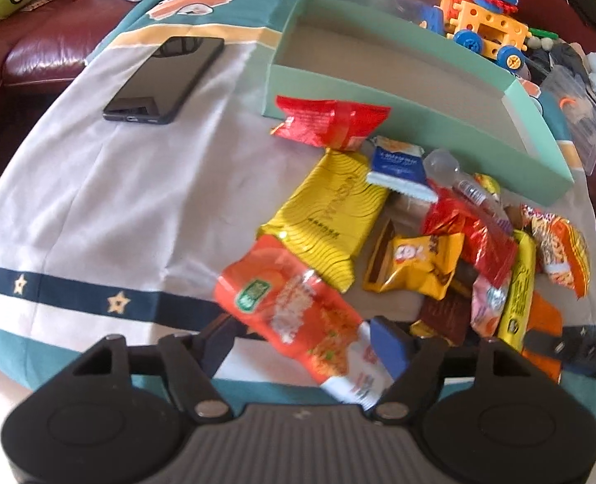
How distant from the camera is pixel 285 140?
0.258 m

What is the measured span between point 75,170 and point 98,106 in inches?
3.50

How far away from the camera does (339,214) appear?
8.25 inches

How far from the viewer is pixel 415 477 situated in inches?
1.52

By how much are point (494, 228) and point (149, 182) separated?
10.72 inches

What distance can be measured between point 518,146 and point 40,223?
57.3 cm

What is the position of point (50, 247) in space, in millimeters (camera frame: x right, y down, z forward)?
(-186, 3, 175)

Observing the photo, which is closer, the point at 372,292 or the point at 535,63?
the point at 372,292

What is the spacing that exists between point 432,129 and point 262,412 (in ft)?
0.897

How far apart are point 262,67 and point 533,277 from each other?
13.48 inches

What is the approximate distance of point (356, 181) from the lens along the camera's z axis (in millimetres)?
226

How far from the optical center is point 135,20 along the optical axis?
351 mm

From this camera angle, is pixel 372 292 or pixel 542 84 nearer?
pixel 372 292

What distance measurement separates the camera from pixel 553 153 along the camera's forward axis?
0.989 feet

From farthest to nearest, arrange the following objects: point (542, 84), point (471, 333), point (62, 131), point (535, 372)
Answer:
point (542, 84), point (62, 131), point (471, 333), point (535, 372)

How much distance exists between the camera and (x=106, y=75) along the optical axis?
0.271 m

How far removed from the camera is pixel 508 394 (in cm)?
5.5

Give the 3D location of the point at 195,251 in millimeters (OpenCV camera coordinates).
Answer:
(-69, 6, 198)

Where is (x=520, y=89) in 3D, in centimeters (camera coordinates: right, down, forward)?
(36.7, -25.5, 36.2)

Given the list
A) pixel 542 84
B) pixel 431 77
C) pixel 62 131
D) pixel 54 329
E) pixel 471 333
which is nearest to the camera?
pixel 54 329

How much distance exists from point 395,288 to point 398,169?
89 mm

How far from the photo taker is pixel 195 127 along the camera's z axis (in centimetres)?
24.7

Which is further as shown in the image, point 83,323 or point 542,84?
point 542,84
